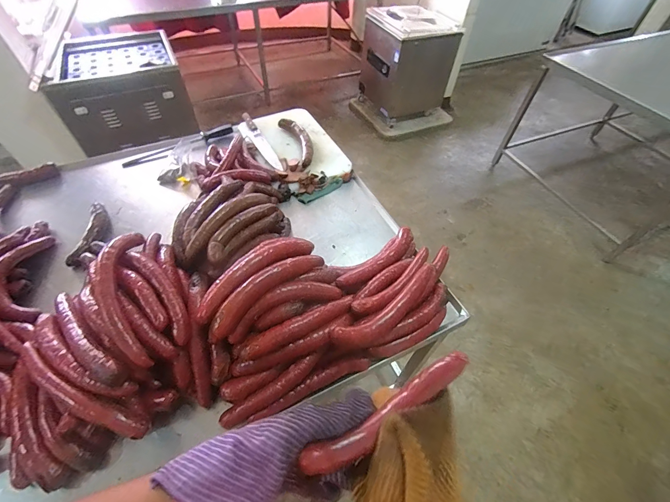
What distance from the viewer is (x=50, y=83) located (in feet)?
4.71

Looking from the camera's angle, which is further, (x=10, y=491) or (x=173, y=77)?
(x=173, y=77)

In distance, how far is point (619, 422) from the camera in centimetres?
138.6

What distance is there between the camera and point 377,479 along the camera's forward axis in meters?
0.41

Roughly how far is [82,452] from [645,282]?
2.50m

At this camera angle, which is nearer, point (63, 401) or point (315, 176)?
point (63, 401)

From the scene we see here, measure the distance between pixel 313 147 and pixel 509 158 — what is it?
6.437 ft

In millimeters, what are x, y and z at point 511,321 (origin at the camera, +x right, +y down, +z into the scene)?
(958, 383, 1717)

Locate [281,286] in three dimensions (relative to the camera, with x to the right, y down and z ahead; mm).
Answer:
(-114, 76, 673)

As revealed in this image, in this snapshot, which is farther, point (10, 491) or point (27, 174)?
point (27, 174)

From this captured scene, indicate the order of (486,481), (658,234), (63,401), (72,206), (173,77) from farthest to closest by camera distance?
(658,234), (173,77), (486,481), (72,206), (63,401)

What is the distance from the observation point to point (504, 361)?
1545mm

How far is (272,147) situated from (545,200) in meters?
2.05

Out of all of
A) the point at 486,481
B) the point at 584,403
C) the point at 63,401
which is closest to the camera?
the point at 63,401

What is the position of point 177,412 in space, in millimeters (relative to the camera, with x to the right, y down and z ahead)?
(-334, 344, 673)

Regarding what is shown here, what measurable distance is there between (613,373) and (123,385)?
6.515 feet

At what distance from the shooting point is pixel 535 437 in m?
1.38

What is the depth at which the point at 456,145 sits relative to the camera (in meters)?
2.62

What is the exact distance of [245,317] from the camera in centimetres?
64.3

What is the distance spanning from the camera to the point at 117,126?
5.583 ft

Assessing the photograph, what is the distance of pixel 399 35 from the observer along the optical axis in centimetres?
226.0

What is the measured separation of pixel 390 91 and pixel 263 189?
2.04 m

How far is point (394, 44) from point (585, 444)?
8.723 ft
